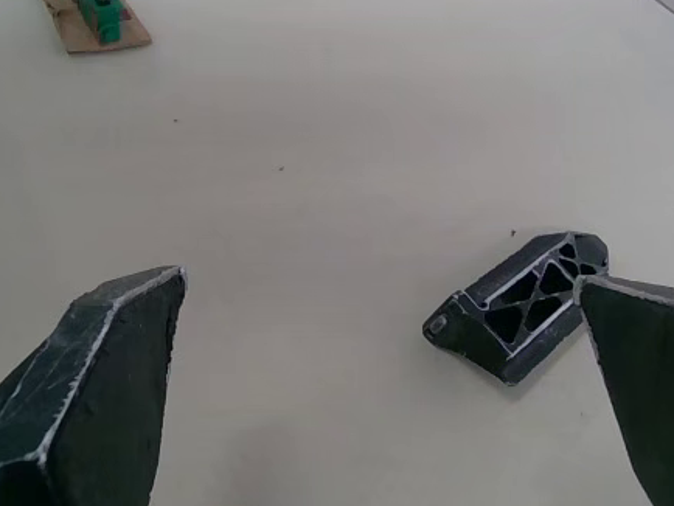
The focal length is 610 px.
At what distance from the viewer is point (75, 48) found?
8.23 inches

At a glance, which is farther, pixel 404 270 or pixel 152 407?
pixel 404 270

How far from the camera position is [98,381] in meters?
0.068

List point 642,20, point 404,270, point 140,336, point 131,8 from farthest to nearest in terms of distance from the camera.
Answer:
point 642,20, point 131,8, point 404,270, point 140,336

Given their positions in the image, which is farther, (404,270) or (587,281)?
(404,270)

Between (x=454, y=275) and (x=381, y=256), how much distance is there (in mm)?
22

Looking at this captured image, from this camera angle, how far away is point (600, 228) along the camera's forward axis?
0.203 metres

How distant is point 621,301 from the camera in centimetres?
9.0

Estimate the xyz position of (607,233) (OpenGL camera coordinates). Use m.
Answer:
(0.091, 0.006, -0.202)

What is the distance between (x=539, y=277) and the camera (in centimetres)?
16.8

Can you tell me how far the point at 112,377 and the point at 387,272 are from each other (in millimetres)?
111

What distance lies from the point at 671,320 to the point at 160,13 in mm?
214

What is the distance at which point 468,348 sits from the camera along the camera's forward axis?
159 mm

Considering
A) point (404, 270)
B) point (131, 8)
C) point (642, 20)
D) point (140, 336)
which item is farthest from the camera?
point (642, 20)

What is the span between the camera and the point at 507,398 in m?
0.158

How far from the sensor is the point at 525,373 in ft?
0.508

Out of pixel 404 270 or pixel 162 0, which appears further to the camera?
pixel 162 0

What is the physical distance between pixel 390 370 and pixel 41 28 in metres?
0.170

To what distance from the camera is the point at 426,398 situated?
0.153m

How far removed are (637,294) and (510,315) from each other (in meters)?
0.073

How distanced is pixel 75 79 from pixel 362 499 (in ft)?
0.519

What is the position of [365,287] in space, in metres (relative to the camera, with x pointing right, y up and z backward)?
(0.008, -0.010, -0.171)

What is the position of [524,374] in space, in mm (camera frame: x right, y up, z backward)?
(47, -31, -155)
